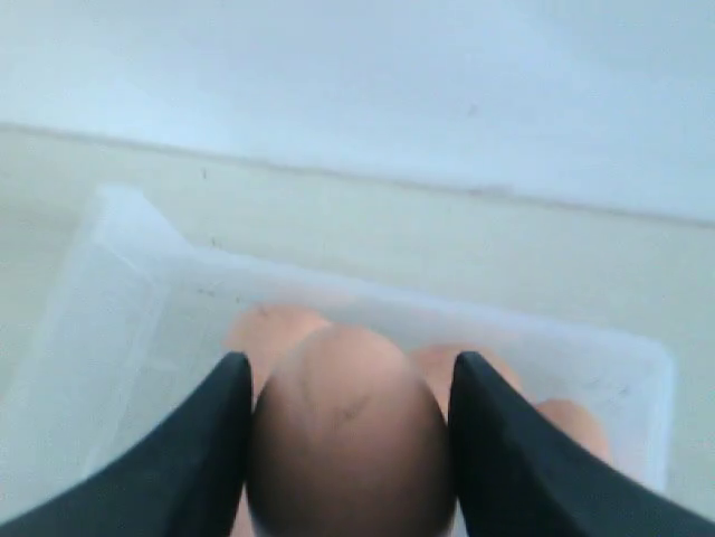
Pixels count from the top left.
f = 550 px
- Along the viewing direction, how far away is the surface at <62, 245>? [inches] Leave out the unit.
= 12.2
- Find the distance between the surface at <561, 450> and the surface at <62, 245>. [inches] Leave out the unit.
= 11.9
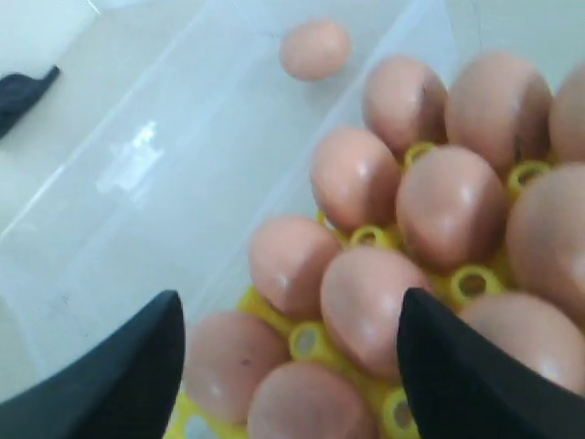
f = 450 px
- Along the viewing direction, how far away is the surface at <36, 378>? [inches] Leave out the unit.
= 13.5
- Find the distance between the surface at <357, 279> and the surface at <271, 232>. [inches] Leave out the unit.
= 2.0
